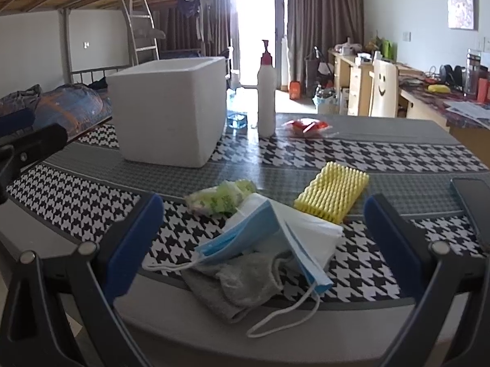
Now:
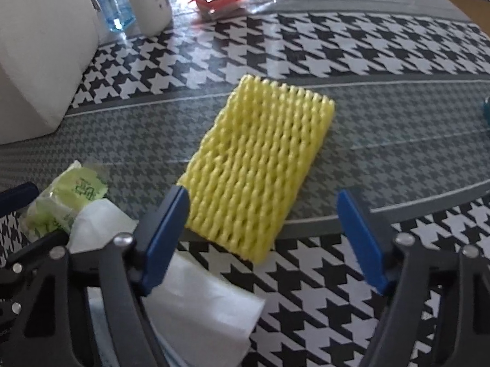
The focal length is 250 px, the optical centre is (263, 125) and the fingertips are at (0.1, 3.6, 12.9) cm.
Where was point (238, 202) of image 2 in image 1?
[329, 204]
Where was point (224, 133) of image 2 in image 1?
[321, 181]
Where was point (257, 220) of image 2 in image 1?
[337, 211]
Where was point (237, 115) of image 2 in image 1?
[327, 175]
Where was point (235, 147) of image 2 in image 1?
[326, 186]
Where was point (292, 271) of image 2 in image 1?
[350, 230]
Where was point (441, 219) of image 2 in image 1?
[419, 222]
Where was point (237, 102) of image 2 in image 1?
[326, 171]
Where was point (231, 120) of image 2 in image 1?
[324, 177]
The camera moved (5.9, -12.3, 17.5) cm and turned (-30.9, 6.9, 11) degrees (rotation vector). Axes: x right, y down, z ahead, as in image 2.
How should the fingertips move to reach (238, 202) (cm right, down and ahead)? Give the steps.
Match in image 1: (329, 204)
Lens distortion: small
Without the rotation = (329, 204) rotated by (30.9, -6.9, -11) degrees = (297, 55)
Disparity in y = 55 - 202 = -147 px
Pixels from centre = 55 - 125 = -70 px
Depth = (focal length · move down - pixels from centre · move ahead) / disparity = (250 · (-12.3) - (-70) · 17.5) / (-147) = (-3075 - (-1225)) / (-147) = -1850 / (-147) = 12.6 cm
Right of the camera ≈ -1.3 cm
Down from the camera ≈ 4.1 cm
From the fingertips = (right, down, depth) - fingertips = (-1.3, 4.1, 12.6) - (0.1, 3.6, 12.9) = (-1.4, 0.5, -0.3) cm
Between the fingers? yes
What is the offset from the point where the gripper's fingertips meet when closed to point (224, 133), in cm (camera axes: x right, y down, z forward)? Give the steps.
Match in image 1: (321, 181)
Lens distortion: small
Without the rotation = (321, 181) rotated by (30.9, -6.9, -11) degrees = (287, 34)
Disparity in y = 34 - 133 = -99 px
Pixels from centre = 34 - 125 = -91 px
Depth = (focal length · move down - pixels from centre · move ahead) / disparity = (250 · (-12.3) - (-91) · 17.5) / (-99) = (-3075 - (-1592.5)) / (-99) = -1482.5 / (-99) = 15.0 cm
Right of the camera = (x - centre x) · depth / focal length = (224 - 263) · 15.0 / 250 = -2.3 cm
Down from the camera = (y - centre y) · depth / focal length = (133 - 125) · 15.0 / 250 = 0.5 cm
From the fingertips = (right, down, depth) - fingertips = (-2.3, 0.5, 15.0) - (0.1, 3.6, 12.9) = (-2.4, -3.1, 2.1) cm
Between the fingers? no
